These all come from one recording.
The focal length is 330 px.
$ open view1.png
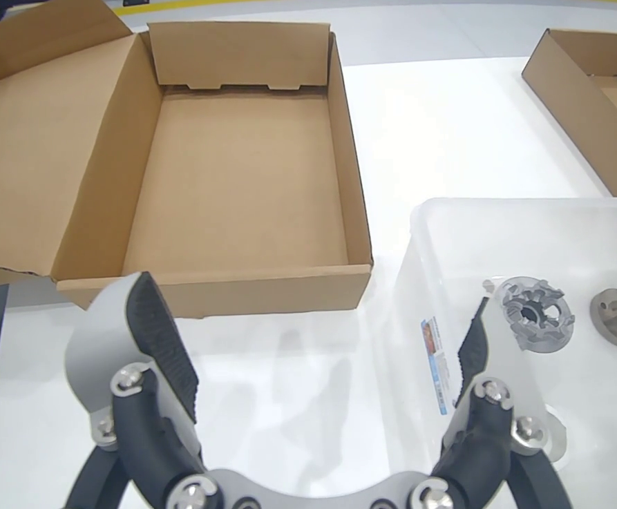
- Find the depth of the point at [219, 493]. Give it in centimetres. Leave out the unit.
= 5.7
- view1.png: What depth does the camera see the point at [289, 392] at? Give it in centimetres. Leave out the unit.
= 24.7
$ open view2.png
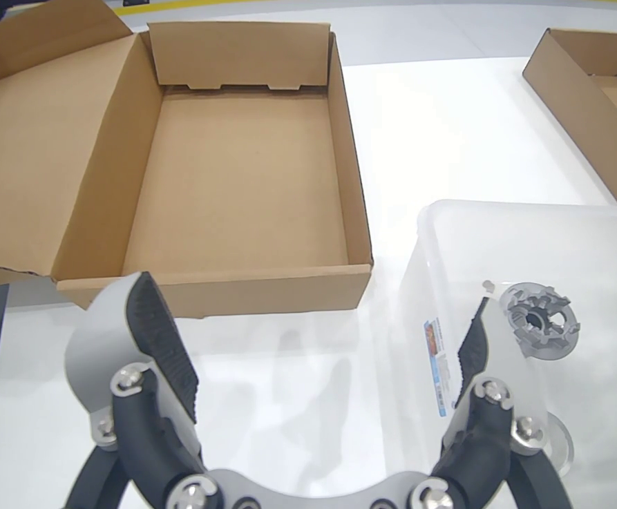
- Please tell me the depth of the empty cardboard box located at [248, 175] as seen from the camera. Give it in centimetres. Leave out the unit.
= 35.6
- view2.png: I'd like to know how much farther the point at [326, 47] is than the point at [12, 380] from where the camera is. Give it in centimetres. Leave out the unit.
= 15.2
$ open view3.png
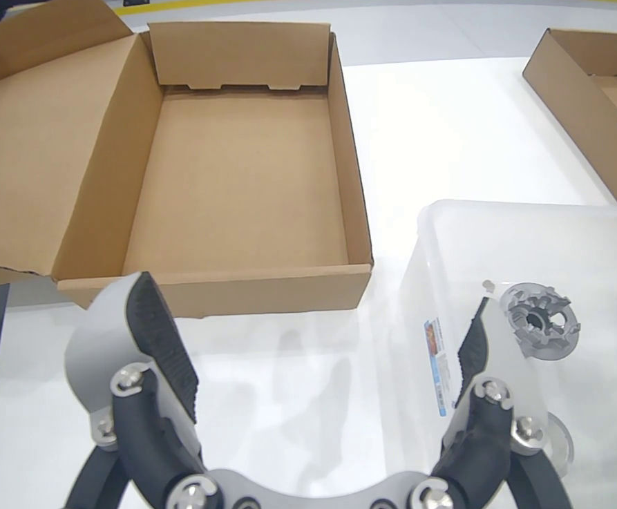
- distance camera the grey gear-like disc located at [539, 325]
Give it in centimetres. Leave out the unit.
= 23.6
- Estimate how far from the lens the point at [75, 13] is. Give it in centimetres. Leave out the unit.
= 34.1
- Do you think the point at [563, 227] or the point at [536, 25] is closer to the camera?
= point at [563, 227]
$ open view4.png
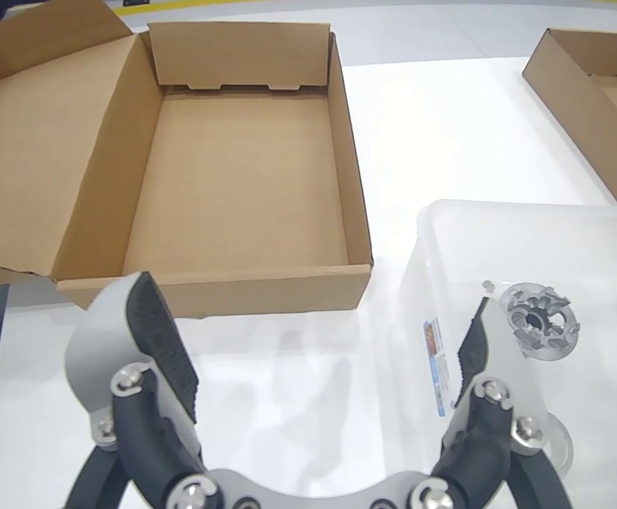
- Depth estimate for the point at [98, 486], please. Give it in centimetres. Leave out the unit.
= 7.2
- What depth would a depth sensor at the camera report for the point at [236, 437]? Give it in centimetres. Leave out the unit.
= 22.8
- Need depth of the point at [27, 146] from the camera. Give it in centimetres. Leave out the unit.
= 29.4
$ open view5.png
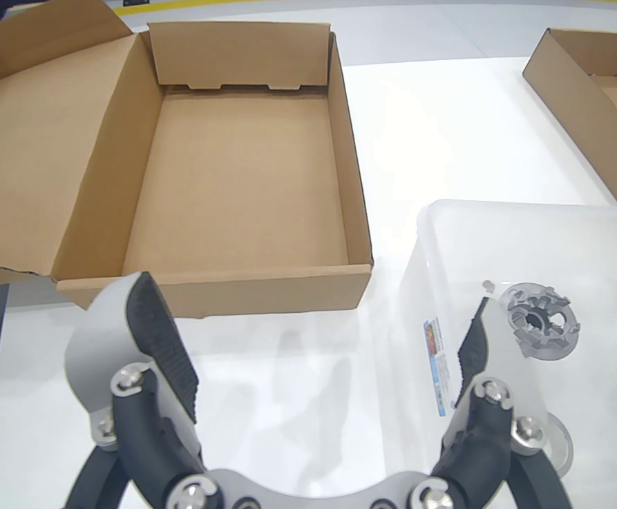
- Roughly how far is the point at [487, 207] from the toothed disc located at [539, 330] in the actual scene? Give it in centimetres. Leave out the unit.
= 9.4
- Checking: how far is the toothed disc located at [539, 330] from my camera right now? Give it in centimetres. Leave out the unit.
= 23.0
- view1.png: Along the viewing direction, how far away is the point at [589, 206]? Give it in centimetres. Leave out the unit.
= 23.5
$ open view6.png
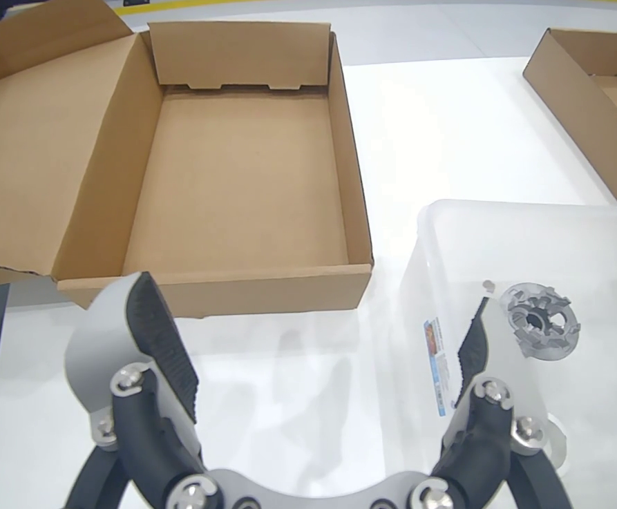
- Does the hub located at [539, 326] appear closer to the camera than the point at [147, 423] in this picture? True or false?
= false
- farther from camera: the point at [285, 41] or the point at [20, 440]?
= point at [285, 41]
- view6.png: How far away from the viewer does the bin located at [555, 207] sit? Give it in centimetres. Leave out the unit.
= 23.7
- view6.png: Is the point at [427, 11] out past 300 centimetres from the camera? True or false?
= false
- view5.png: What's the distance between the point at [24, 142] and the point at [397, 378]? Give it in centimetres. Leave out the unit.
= 39.6
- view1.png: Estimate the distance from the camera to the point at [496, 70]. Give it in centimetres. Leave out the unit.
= 48.6
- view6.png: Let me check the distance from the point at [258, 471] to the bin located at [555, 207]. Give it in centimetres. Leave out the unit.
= 28.1
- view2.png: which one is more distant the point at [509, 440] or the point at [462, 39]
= point at [462, 39]
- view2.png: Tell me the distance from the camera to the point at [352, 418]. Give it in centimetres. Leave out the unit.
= 23.9
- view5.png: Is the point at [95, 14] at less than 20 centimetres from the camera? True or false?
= false
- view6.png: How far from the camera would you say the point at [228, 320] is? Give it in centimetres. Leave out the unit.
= 27.3
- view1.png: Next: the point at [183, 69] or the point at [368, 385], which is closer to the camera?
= point at [368, 385]
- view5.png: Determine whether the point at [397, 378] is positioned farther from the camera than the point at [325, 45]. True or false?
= false
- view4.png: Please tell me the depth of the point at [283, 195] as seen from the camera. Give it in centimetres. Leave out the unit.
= 34.5
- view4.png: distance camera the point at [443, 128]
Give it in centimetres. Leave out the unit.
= 41.2
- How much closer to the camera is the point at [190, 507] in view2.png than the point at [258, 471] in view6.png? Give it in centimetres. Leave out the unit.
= 16.4
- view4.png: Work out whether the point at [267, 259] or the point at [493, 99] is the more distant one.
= point at [493, 99]
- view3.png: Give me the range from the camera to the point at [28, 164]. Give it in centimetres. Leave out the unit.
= 28.1
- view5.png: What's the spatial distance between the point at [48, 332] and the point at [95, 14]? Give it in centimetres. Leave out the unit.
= 33.0
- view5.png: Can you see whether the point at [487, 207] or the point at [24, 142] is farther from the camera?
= point at [24, 142]
